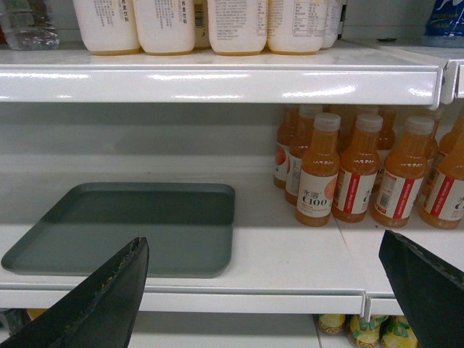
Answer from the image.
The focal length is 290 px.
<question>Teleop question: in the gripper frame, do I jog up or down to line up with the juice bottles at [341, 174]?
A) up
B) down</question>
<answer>B</answer>
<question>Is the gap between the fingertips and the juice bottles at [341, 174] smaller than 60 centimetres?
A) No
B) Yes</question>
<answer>B</answer>
